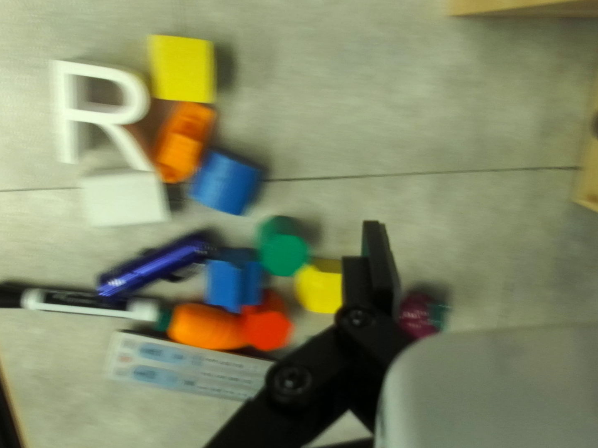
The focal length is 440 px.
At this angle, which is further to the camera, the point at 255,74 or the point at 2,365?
the point at 2,365

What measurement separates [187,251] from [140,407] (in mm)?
177

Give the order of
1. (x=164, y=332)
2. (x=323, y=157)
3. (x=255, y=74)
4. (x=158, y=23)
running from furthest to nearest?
(x=164, y=332) → (x=323, y=157) → (x=255, y=74) → (x=158, y=23)

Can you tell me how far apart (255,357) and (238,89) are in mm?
228

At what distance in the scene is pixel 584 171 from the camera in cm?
42.0

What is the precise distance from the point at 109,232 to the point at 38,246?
0.052 metres

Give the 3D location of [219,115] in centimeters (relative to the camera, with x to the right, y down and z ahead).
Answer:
(-6.0, -8.3, 34.2)

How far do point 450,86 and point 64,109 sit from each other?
290 mm

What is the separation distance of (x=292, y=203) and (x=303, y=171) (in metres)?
0.028

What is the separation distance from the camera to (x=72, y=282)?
1.203ft

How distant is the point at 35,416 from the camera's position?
40.4cm

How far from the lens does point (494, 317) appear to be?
46.8 cm

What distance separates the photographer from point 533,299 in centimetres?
47.0

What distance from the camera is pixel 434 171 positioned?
39.3cm

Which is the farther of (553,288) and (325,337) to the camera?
(553,288)

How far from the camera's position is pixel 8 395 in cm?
39.4

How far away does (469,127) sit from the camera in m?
0.384

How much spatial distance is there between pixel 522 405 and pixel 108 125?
0.952ft

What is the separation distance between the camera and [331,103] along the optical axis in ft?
1.165

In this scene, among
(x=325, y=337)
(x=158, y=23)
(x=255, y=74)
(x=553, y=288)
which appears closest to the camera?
(x=325, y=337)

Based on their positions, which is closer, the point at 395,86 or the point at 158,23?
the point at 158,23

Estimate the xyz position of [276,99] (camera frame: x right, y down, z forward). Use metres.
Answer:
(-0.017, -0.097, 0.346)

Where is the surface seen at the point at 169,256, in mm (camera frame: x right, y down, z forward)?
(-100, 25, 351)
